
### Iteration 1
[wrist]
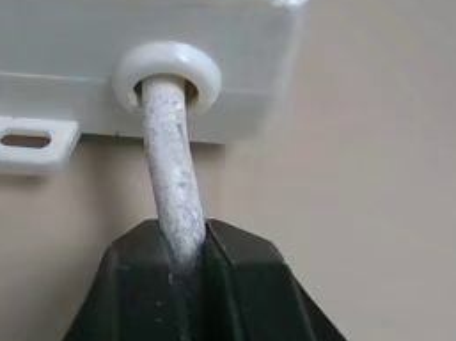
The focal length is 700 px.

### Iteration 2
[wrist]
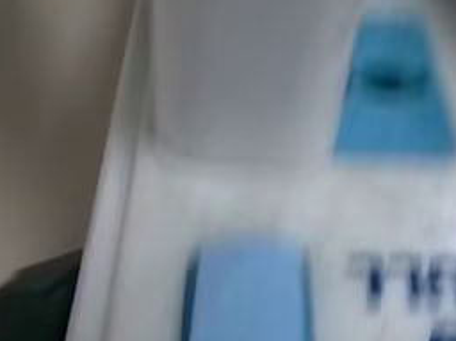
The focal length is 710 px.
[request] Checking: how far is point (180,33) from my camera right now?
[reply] 7.7 centimetres
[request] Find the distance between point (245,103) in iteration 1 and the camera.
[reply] 11.5 centimetres
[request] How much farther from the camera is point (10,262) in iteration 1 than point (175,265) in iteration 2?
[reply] 3.7 centimetres
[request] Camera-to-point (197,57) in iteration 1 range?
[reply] 10.6 centimetres
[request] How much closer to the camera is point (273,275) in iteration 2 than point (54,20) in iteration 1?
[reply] 2.8 centimetres
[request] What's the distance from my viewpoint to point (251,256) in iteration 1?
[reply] 8.3 centimetres
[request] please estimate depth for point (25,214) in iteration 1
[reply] 11.8 centimetres
